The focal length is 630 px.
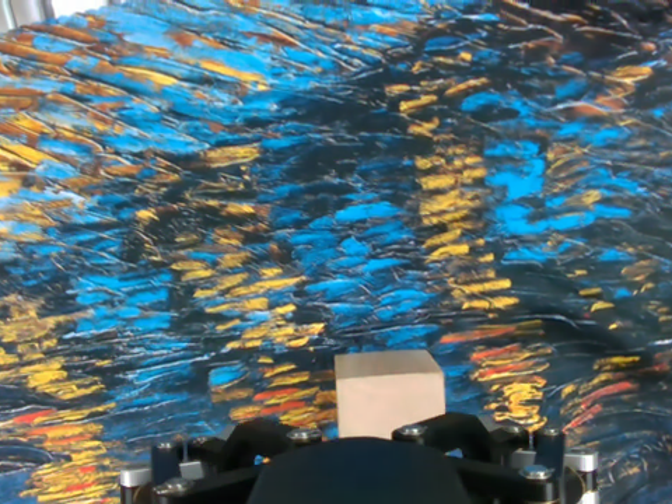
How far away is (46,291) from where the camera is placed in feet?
1.28

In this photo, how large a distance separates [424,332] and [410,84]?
155 mm

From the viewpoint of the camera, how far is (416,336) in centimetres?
39.7

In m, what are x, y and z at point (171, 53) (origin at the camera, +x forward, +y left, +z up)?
(0.387, 0.098, 0.119)

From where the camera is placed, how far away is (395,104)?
39.1 cm

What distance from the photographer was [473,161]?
0.39m

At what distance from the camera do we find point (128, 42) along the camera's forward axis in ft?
1.26

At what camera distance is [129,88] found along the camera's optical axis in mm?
387

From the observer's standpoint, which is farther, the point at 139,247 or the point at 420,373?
the point at 139,247

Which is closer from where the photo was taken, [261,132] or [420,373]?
[420,373]

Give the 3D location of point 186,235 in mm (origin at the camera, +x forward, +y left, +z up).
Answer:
(391, 91, 10)

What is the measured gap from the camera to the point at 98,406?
39.5 centimetres

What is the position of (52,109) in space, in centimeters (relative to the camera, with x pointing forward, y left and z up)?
(38.6, 16.9, 8.5)

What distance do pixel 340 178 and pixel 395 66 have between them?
0.250 feet

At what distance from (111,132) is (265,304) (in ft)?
0.46

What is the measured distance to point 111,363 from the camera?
0.39 m

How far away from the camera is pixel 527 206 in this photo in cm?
39.5

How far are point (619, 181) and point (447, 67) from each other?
5.14 inches

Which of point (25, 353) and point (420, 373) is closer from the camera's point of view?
point (420, 373)

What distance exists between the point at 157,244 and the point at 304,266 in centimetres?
9.0

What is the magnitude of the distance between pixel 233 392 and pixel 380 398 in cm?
10.5
